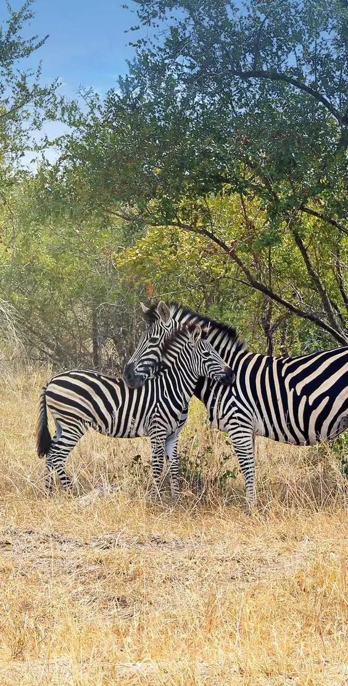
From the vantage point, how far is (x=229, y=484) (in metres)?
15.9

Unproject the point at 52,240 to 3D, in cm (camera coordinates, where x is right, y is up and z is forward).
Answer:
(-254, 215, 3106)

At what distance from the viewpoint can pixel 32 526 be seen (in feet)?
44.3

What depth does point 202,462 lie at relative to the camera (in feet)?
55.0

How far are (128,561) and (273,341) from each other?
1134 cm

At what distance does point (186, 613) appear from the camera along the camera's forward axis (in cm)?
930

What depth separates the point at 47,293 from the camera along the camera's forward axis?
3131 centimetres

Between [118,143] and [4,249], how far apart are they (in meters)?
19.8

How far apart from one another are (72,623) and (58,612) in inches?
17.6

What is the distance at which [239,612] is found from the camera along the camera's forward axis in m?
9.12

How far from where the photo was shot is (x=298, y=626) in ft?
28.9

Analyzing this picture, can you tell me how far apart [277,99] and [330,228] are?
2896 millimetres

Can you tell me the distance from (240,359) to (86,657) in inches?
314

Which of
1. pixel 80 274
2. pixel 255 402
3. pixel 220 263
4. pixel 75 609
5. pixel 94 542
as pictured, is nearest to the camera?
pixel 75 609

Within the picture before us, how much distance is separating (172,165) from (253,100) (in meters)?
1.25

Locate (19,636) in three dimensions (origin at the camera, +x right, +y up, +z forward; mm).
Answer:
(-904, -1716, 8680)

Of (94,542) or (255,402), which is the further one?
(255,402)

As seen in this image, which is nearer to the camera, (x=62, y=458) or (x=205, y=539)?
(x=205, y=539)

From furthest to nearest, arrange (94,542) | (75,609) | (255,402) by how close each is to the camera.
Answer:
(255,402), (94,542), (75,609)

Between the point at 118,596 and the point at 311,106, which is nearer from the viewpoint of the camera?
the point at 118,596

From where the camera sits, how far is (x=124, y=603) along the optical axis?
396 inches

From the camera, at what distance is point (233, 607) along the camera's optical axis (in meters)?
9.41

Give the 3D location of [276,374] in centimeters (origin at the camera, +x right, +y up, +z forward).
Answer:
(107, -33, 1554)
